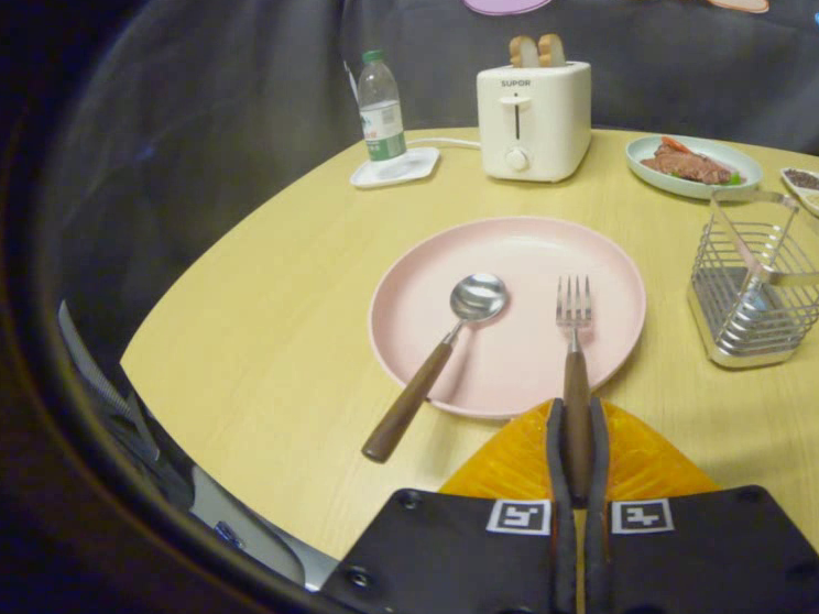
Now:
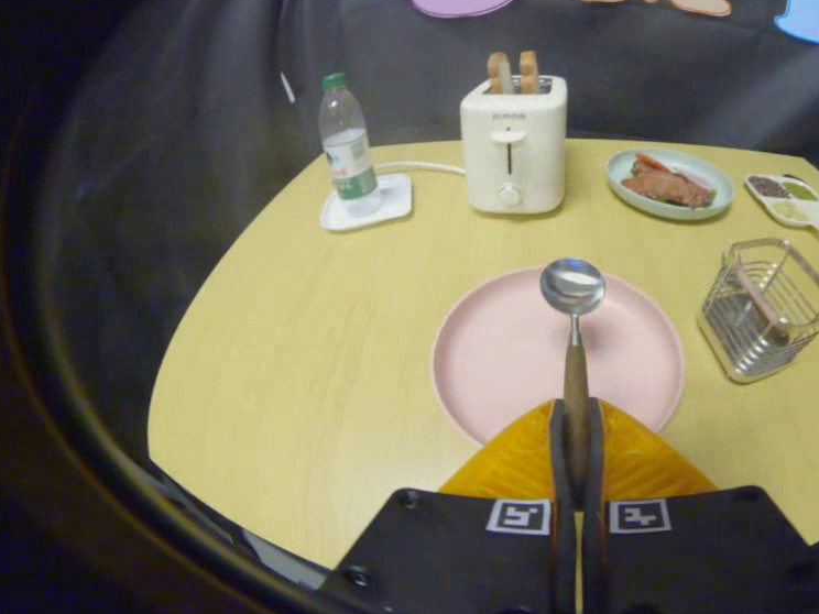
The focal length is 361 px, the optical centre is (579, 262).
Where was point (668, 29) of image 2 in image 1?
[706, 25]
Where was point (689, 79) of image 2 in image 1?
[732, 76]
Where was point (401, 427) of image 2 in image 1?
[339, 348]
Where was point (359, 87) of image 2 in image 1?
[410, 74]
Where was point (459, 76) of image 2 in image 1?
hidden
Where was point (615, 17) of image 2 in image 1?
[652, 13]
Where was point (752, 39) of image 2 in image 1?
[792, 36]
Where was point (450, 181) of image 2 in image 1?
[476, 154]
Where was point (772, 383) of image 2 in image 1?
[769, 375]
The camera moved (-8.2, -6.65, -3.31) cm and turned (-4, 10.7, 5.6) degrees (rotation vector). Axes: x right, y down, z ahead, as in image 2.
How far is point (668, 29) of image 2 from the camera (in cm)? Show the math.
In image 1: (706, 25)
Lens distortion: too large to triangulate
Estimated depth ≈ 58.6 cm
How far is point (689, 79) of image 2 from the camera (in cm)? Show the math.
In image 1: (732, 76)
Lens distortion: too large to triangulate
Estimated depth ≈ 67.6 cm
